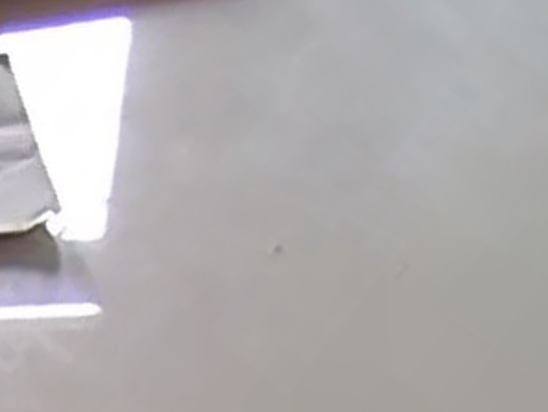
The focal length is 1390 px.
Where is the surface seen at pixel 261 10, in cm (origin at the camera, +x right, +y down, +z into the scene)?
(-1.1, -16.4, 117.0)

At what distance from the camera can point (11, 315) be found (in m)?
0.728

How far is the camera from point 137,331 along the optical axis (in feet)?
2.404

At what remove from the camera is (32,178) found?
806 mm

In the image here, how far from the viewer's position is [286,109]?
1.060 m

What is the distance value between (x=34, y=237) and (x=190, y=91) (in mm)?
250

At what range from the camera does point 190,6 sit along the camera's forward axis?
1.122m

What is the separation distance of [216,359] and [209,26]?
0.450 m

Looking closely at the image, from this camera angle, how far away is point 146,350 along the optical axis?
0.721 meters

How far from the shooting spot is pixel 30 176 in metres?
0.807

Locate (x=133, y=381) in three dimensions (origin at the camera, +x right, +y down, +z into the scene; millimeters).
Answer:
(-71, 89, 705)

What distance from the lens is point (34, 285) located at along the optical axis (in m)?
0.747

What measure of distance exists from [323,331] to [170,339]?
0.273 ft

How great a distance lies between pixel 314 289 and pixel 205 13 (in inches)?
15.12

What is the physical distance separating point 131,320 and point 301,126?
352 millimetres

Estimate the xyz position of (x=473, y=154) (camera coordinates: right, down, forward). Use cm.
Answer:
(13.9, -3.7, 101.4)

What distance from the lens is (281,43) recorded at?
3.792 feet

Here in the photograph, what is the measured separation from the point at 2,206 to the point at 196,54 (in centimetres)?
31.3
